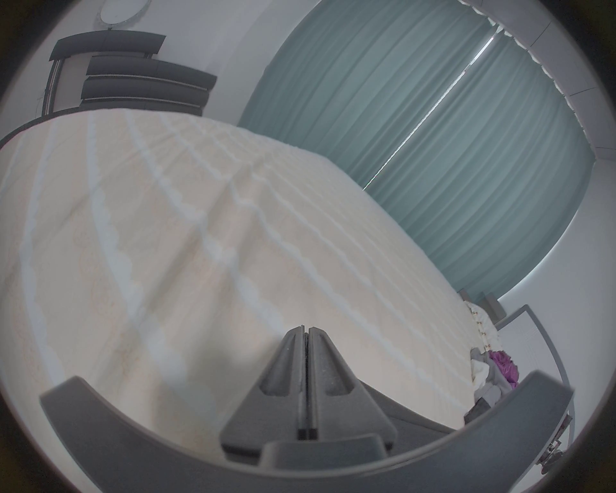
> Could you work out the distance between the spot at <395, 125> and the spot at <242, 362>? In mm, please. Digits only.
1647
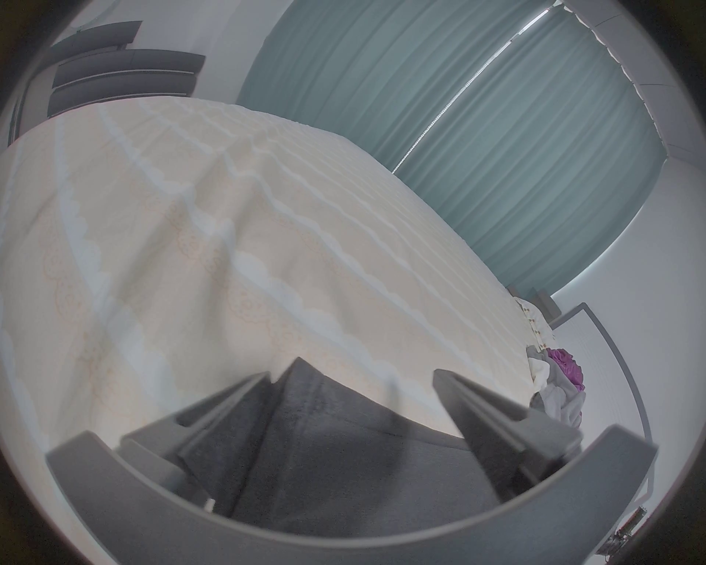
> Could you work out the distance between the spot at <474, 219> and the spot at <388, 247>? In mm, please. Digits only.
1346
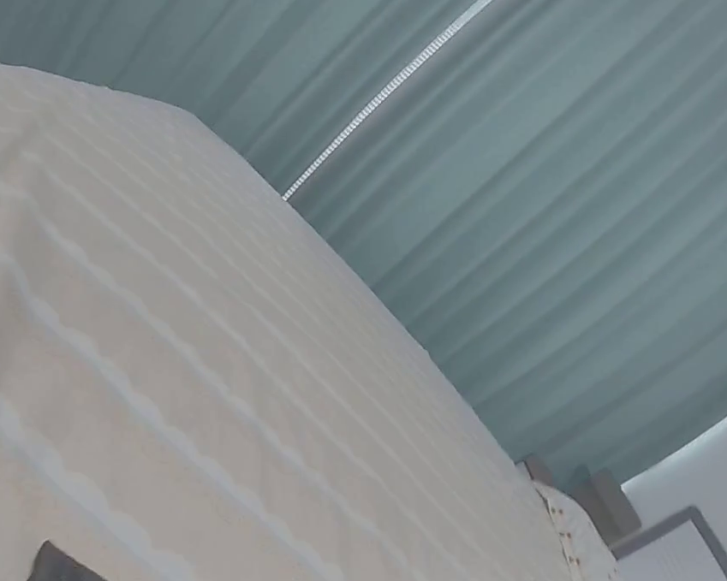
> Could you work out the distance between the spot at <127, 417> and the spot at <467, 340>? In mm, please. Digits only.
1502
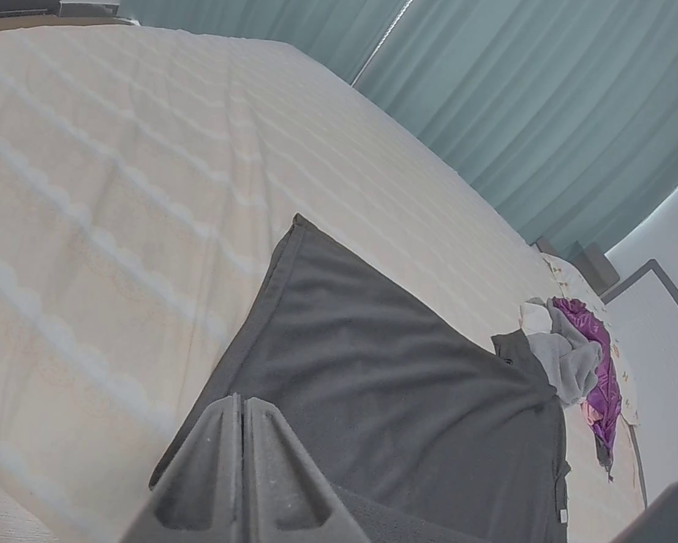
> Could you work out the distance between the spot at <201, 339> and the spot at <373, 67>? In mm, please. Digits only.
1691
